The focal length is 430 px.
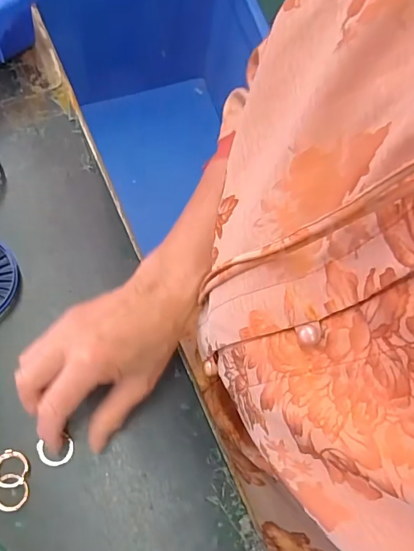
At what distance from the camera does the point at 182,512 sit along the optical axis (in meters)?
0.31

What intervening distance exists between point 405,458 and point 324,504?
61 millimetres

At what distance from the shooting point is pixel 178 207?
0.99 metres

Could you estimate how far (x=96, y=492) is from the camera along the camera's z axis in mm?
300

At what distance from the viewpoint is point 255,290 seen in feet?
0.81

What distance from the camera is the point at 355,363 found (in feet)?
0.71

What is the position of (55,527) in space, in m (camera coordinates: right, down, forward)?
(-0.115, 0.194, 0.283)

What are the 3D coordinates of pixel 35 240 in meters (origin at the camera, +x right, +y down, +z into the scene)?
(-0.160, -0.027, 0.378)

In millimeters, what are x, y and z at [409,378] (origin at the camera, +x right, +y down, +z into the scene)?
(82, 47, 195)

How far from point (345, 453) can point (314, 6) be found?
8.29 inches

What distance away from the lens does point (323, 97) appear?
223 mm

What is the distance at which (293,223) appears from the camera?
0.23 meters

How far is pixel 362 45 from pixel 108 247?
245 mm

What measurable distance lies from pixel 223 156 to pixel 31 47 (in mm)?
265

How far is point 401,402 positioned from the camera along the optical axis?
7.85 inches

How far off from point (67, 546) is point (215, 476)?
0.12m

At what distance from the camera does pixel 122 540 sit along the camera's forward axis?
0.950 ft
